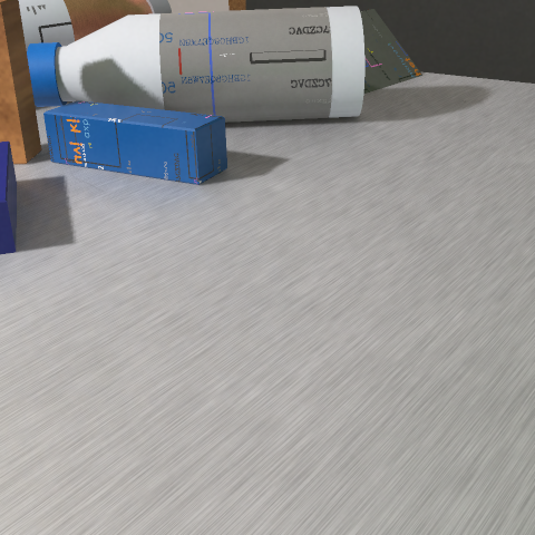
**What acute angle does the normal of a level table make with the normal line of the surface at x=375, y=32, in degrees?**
44

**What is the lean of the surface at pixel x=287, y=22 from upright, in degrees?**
58

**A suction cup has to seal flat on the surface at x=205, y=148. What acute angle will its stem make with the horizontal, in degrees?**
0

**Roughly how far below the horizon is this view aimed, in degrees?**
25

